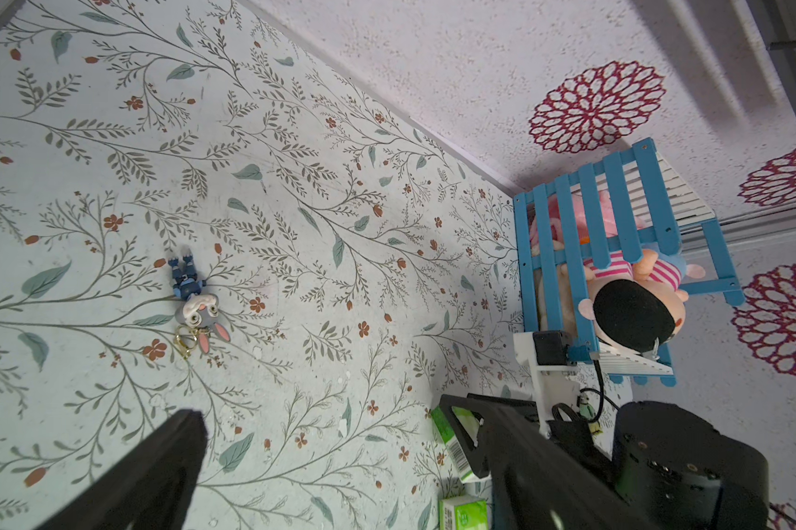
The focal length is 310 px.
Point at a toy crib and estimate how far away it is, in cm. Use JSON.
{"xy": [650, 193], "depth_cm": 44.3}
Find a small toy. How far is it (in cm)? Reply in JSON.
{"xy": [199, 313], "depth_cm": 25.8}
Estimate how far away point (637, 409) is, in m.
0.239
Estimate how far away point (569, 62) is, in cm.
44.1
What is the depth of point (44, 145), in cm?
25.4
